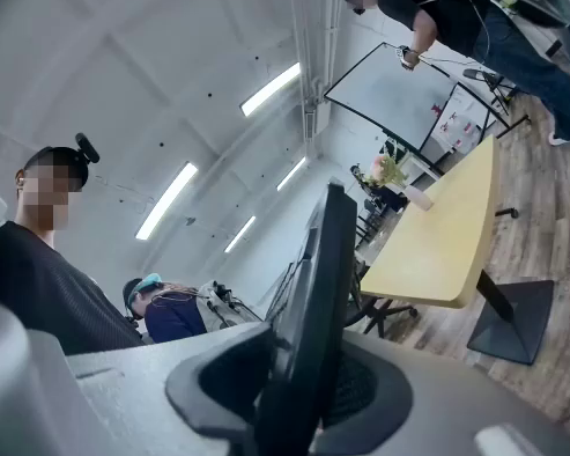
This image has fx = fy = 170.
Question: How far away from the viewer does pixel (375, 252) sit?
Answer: about 138.7 in

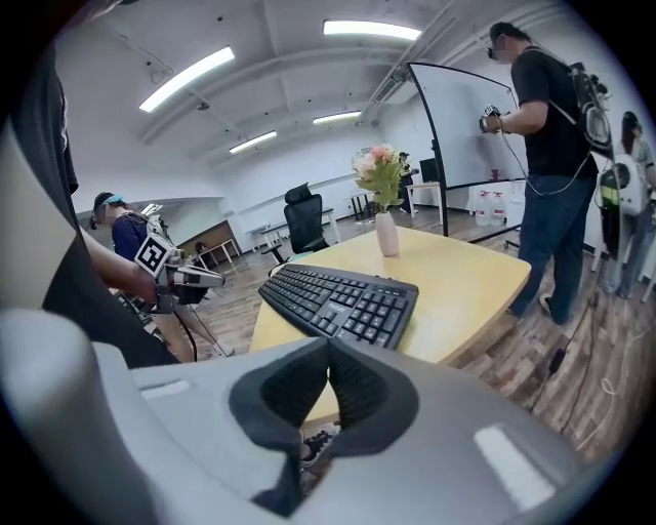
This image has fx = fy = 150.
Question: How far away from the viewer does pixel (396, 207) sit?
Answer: about 176.8 in

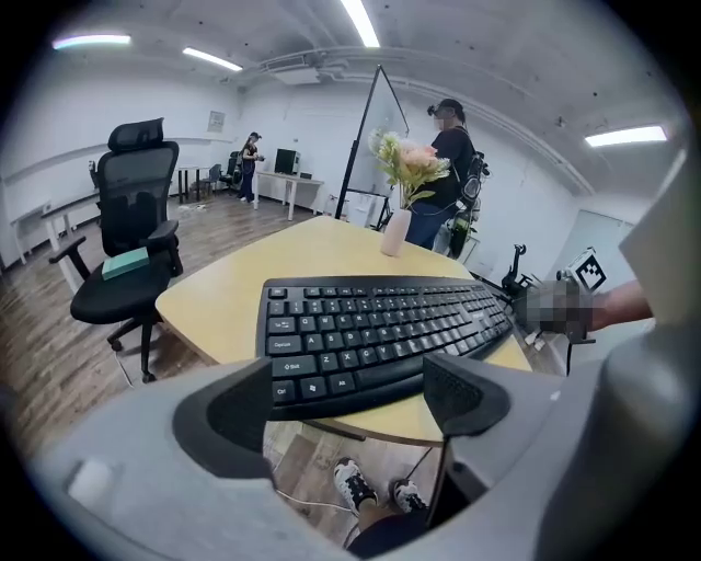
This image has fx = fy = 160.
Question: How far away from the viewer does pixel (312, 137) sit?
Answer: about 110.6 in

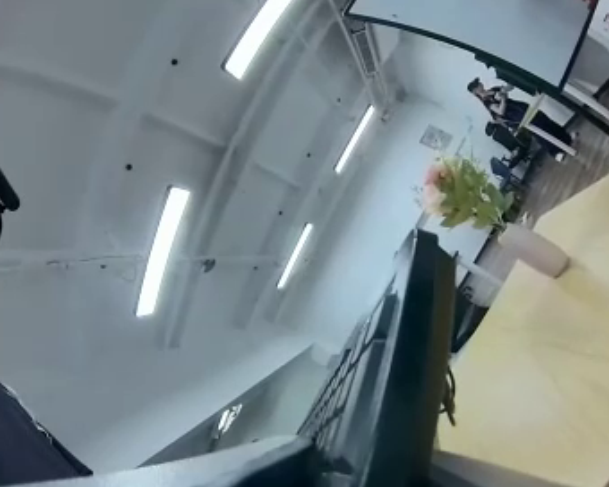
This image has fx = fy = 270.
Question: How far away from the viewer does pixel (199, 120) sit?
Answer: about 117.2 in

